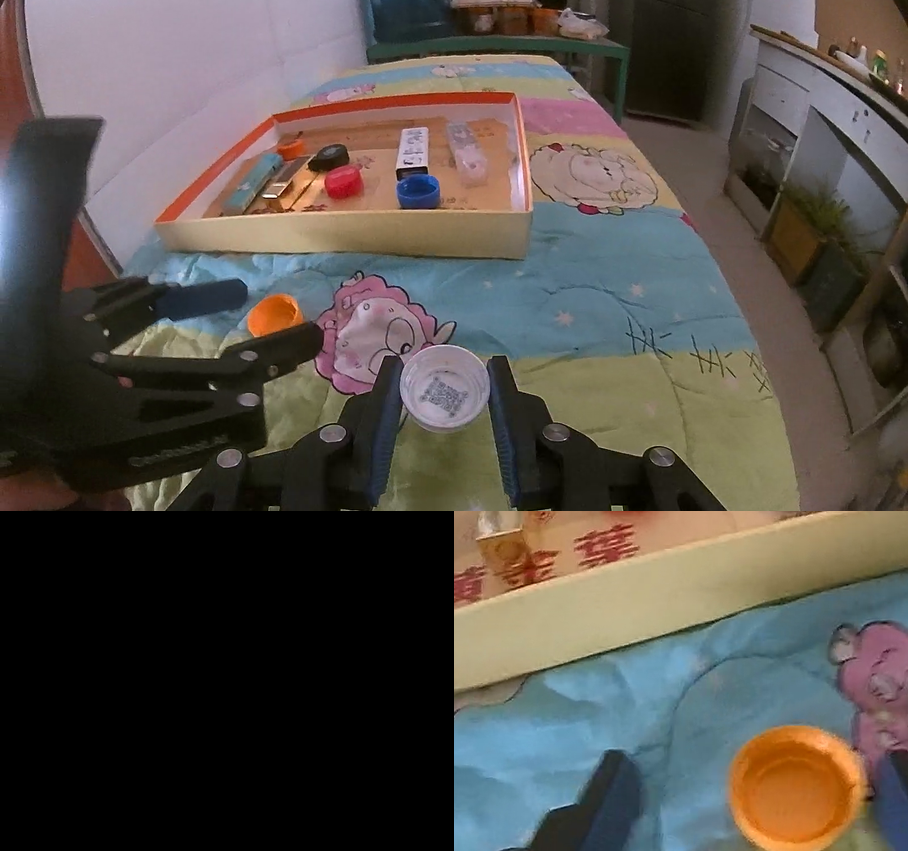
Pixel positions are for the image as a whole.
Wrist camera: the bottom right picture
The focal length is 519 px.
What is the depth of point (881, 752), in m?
0.128
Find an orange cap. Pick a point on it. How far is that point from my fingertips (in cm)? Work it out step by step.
Where the fingertips would meet: at (758, 761), depth ~ 13.1 cm
Orange cap: at (796, 789), depth ~ 11.7 cm
Ahead = object depth - fingertip depth = 11.7 - 13.1 = -1.4 cm
Right of the fingertips ~ 0.9 cm
Down from the fingertips ~ 0.4 cm
Distance = sqrt(ahead**2 + right**2 + down**2) = sqrt((-1.4)**2 + 0.9**2 + 0.4**2) = 1.7 cm
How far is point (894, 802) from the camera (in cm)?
10.0
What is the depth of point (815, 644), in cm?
14.8
